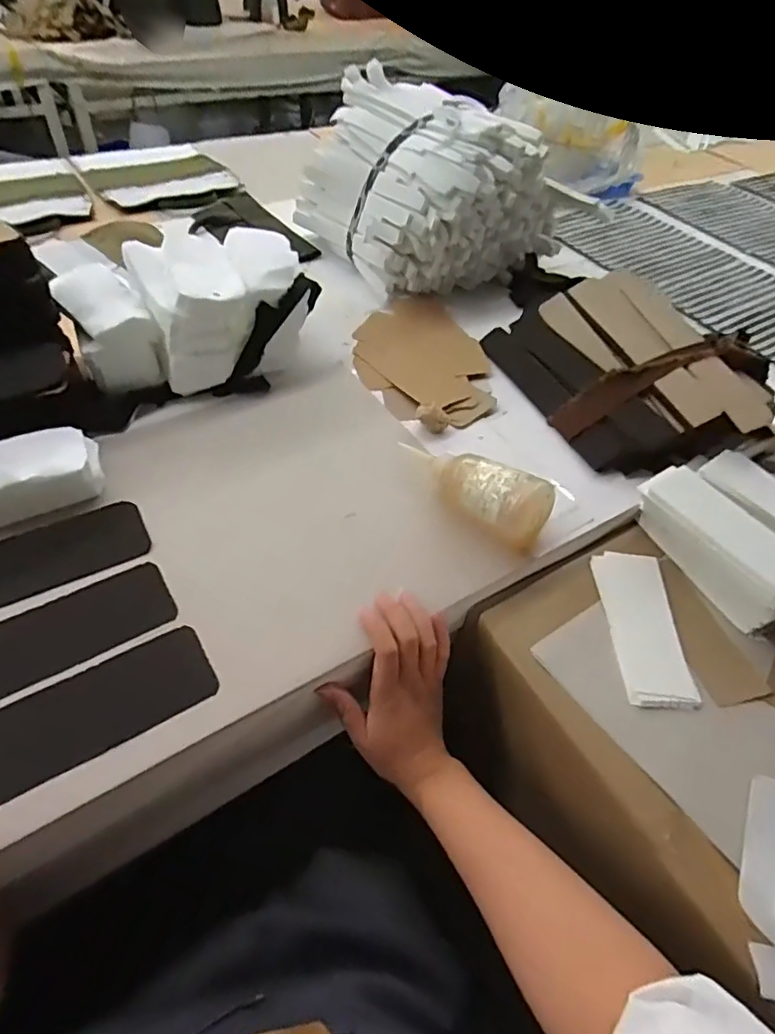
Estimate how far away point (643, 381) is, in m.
0.634
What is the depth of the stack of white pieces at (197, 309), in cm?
68.0
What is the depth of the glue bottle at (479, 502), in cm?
55.3
